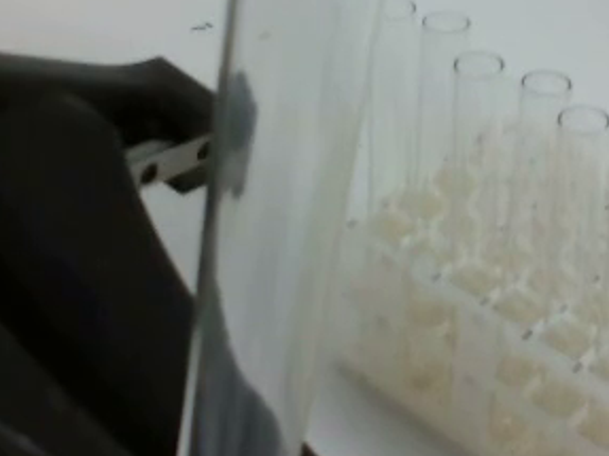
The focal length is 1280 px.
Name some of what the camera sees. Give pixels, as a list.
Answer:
- tube (289, 261)

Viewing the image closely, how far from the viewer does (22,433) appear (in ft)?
0.496

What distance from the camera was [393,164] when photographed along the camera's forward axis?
0.455 meters

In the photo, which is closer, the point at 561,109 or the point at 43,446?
the point at 43,446

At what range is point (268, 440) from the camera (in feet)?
0.499

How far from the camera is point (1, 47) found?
63.8 cm

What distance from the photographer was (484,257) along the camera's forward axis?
0.428 meters

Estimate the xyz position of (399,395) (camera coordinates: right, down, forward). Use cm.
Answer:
(3.4, 6.1, 46.1)

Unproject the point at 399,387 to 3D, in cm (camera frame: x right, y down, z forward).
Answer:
(3.4, 5.7, 45.9)

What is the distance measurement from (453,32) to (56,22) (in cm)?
30.0

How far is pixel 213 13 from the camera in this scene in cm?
66.4

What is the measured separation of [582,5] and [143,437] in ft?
1.524

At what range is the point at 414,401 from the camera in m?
0.456

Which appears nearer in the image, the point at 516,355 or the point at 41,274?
the point at 41,274

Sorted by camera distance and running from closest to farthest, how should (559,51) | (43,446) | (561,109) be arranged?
(43,446), (561,109), (559,51)

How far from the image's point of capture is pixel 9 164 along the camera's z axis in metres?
0.182

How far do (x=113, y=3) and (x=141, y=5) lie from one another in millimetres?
15

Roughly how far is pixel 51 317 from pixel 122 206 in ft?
0.070
